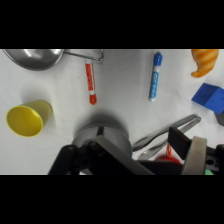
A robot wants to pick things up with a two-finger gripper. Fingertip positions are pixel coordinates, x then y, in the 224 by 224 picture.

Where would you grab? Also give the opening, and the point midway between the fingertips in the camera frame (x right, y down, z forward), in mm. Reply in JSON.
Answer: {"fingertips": [[16, 103], [44, 130]], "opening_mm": 90, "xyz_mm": [-202, 10, 302]}

